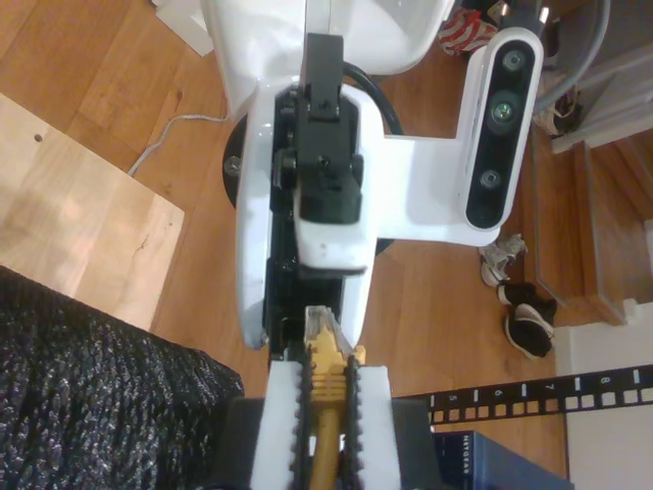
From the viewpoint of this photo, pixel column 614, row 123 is 3590 mm away.
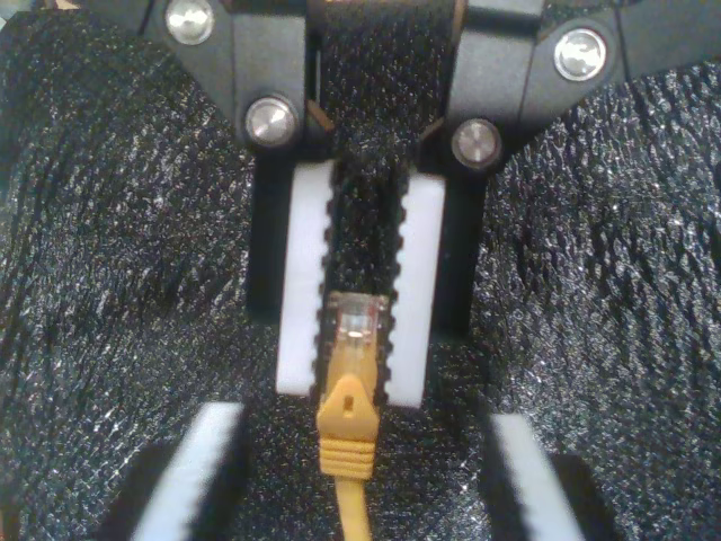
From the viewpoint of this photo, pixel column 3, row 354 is 416 mm away.
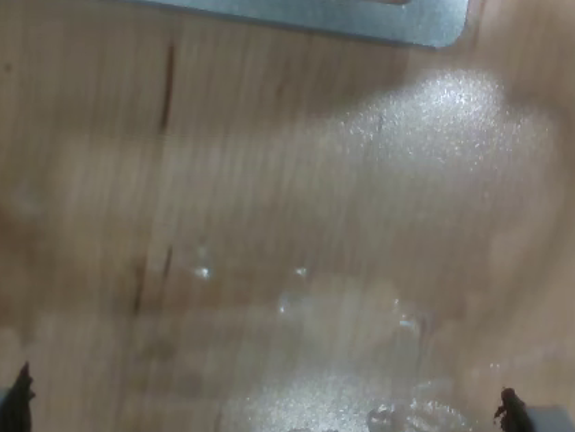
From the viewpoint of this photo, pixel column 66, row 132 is 159 mm away.
